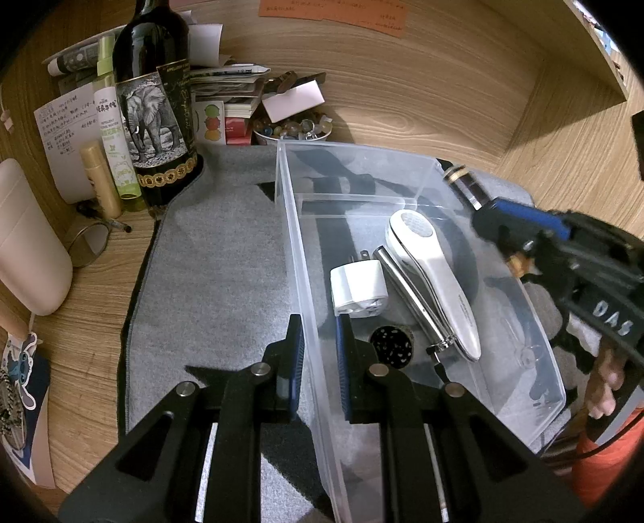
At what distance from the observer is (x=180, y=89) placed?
0.14 m

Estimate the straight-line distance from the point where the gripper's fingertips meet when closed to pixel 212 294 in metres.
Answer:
0.10

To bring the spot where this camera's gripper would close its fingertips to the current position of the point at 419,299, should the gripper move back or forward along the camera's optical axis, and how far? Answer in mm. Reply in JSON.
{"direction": "forward", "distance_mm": 56}

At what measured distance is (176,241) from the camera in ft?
0.65

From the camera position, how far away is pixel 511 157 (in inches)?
15.49

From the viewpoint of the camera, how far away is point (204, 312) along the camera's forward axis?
0.17 metres

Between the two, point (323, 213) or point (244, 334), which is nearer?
point (244, 334)

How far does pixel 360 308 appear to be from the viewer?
16.3 centimetres

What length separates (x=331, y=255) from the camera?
0.22 metres

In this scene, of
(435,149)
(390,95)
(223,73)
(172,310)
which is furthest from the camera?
(435,149)

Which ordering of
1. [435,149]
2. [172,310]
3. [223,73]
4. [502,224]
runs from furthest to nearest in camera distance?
[435,149], [223,73], [172,310], [502,224]

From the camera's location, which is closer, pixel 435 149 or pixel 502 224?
pixel 502 224

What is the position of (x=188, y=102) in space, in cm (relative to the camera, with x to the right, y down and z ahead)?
(-11.8, -13.9, 16.1)

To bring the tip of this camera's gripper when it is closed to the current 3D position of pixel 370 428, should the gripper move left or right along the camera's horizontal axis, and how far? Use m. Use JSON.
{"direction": "right", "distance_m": 0.032}

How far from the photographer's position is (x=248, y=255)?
0.674 ft

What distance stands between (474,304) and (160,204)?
0.32m

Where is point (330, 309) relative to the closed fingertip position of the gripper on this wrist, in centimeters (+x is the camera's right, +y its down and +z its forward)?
(0.6, 0.3, 5.7)

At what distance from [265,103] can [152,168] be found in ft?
0.53

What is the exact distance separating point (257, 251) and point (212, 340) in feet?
0.28

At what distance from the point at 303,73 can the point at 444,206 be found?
273mm

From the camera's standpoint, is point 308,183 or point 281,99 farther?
point 281,99

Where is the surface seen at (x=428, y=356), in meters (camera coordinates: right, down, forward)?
(0.084, 0.076, 0.172)

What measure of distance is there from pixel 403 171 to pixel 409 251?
89mm

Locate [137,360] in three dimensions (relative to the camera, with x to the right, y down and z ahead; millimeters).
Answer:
(-136, 74, 134)

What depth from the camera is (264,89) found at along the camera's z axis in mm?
239

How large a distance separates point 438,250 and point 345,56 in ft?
1.00

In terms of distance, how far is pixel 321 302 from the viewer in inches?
7.47
